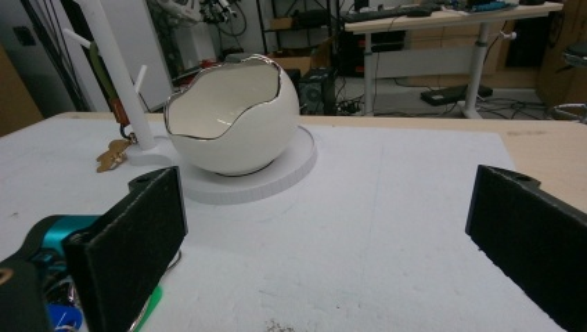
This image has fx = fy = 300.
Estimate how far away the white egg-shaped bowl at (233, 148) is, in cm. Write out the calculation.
Actual size ≈ 12.3 cm
Edges: (171, 136), (298, 101)
Apparent size = sqrt((298 - 171)^2 + (136 - 101)^2) = 132 px
Distance = focal length * actual size / apparent size = 300 * 12.3 / 132 = 28.0 cm
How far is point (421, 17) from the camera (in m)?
1.239
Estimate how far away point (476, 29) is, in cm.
196.8
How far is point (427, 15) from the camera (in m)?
1.240
